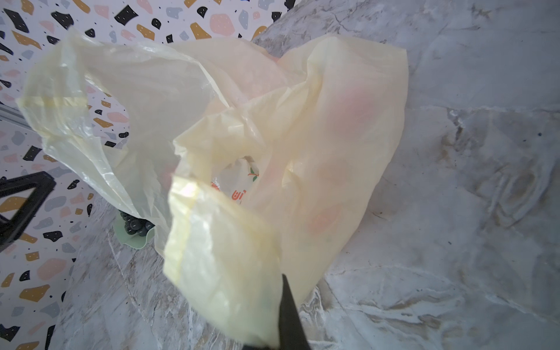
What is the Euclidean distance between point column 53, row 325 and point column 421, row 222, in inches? 38 in
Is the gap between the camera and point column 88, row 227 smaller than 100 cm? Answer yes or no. yes
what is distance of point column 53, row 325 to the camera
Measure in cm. 58 cm
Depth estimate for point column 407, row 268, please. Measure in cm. 20 cm
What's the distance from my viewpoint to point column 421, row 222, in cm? 21 cm
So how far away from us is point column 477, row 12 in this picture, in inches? 10 in
